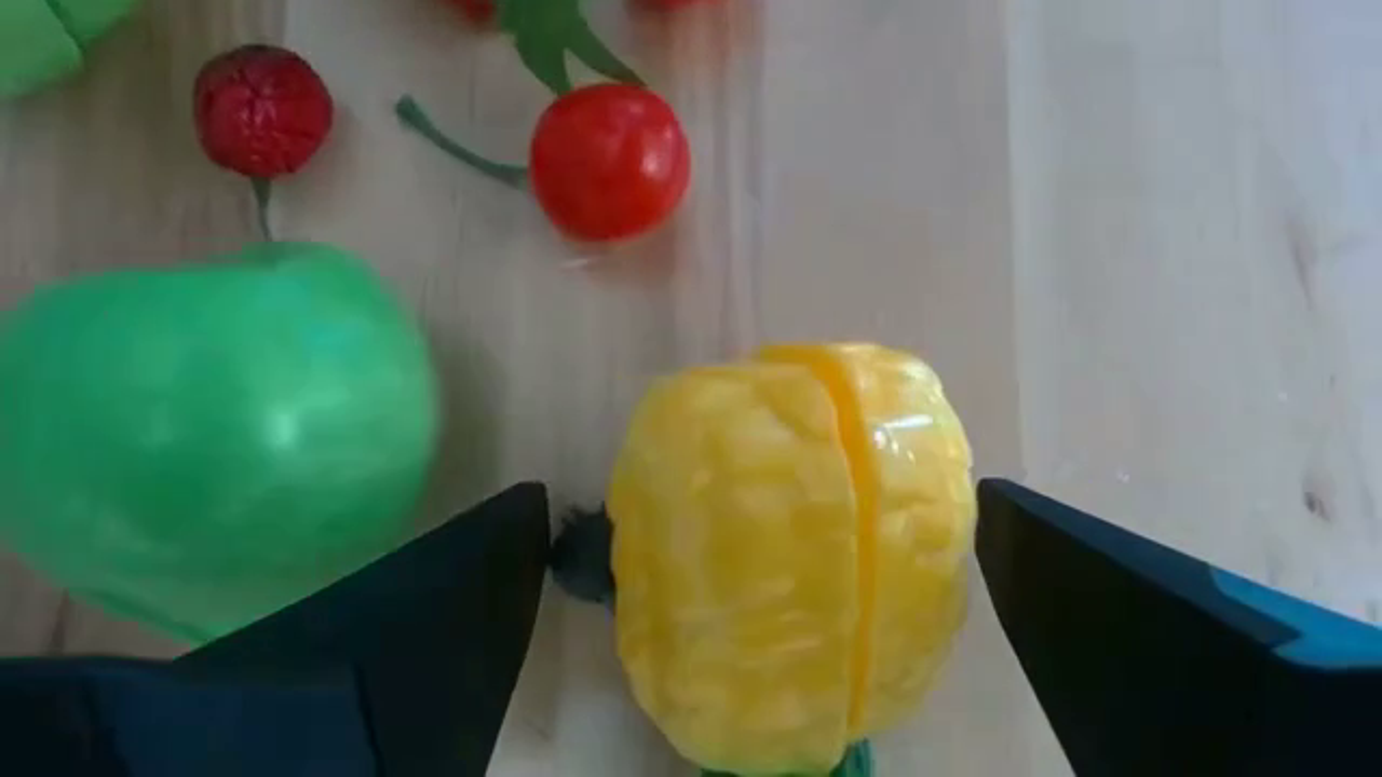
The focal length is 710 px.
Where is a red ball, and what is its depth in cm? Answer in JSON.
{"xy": [266, 108], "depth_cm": 11.2}
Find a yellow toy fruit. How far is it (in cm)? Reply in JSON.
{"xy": [793, 493], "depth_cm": 8.2}
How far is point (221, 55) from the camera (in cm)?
11.4
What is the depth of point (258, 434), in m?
0.080
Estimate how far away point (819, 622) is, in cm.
8.3
